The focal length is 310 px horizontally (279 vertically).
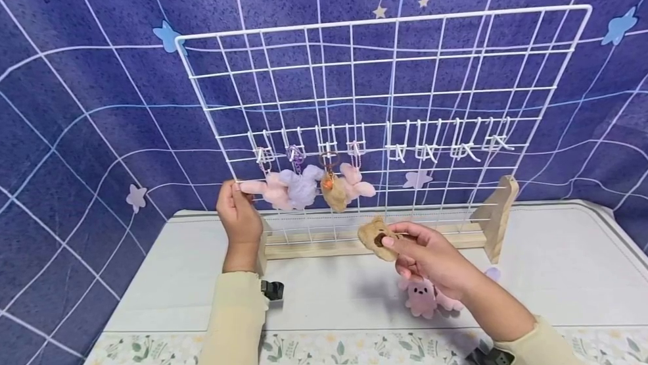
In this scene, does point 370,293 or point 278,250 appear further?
point 278,250

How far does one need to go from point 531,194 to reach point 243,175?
64.5cm

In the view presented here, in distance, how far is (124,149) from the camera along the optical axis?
0.614 metres

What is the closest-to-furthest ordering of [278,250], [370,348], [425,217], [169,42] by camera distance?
[169,42], [370,348], [278,250], [425,217]

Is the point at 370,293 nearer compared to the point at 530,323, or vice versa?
the point at 530,323

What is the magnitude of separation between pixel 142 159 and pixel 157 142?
7.1cm

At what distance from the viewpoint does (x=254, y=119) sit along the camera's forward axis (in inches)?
20.67

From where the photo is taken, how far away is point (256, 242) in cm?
51.8

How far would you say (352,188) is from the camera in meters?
0.487

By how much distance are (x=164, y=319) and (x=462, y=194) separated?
0.681m

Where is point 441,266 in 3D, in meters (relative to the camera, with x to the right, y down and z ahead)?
(0.149, 0.117, 0.396)

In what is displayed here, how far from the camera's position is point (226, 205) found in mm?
511

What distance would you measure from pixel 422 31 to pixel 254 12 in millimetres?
221

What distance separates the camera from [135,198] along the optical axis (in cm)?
66.6

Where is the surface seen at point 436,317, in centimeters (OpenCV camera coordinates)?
(18.9, 25.1, 53.0)

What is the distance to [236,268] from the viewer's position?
1.628 ft

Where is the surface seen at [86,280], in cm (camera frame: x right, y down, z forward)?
(-38.3, 17.4, 52.5)

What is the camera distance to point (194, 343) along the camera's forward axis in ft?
1.797

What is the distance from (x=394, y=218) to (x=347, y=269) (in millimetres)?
186

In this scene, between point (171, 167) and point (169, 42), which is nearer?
point (169, 42)

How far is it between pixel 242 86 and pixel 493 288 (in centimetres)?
46.1

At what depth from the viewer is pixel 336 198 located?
1.517 ft

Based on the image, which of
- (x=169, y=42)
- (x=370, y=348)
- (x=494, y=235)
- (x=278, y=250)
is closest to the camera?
(x=169, y=42)
